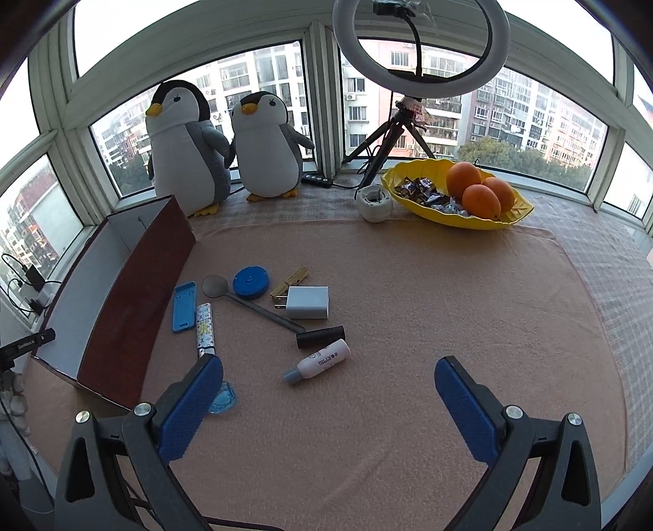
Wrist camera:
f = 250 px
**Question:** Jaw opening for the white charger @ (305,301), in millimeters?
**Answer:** 49 mm

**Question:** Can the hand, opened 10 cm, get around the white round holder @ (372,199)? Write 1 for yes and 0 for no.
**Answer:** 1

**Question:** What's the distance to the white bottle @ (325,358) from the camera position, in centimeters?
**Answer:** 24.3 cm

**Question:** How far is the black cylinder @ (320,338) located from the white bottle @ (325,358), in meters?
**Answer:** 0.027 m

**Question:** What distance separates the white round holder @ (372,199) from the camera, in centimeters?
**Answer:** 39.7 cm

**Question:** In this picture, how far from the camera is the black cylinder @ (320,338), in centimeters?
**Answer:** 26.5 cm

